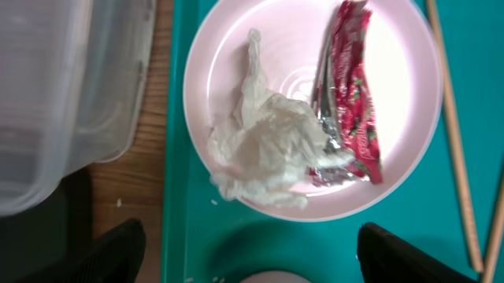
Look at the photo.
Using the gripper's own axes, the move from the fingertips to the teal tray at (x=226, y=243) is 0.8in to the left, 3.9in down and 3.3in forward.
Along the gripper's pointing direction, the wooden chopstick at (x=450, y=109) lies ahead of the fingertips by 4.9in.
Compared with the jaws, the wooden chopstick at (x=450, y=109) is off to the right.
